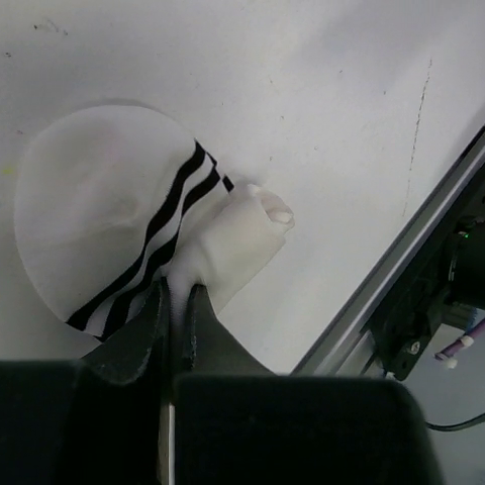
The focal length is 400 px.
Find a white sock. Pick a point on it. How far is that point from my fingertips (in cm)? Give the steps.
Where the fingertips would meet: pixel (183, 292), depth ≈ 14.9 cm
White sock: pixel (105, 197), depth ≈ 13.3 cm
Ahead = object depth - fingertip depth = 13.3 - 14.9 = -1.6 cm
Right of the fingertips ≈ -2.6 cm
Down from the fingertips ≈ -3.4 cm
Total distance = √(ahead² + right² + down²) = √((-1.6)² + (-2.6)² + (-3.4)²) = 4.6 cm
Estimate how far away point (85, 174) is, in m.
0.128
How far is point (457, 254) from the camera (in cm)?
27.7
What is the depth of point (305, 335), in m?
0.222
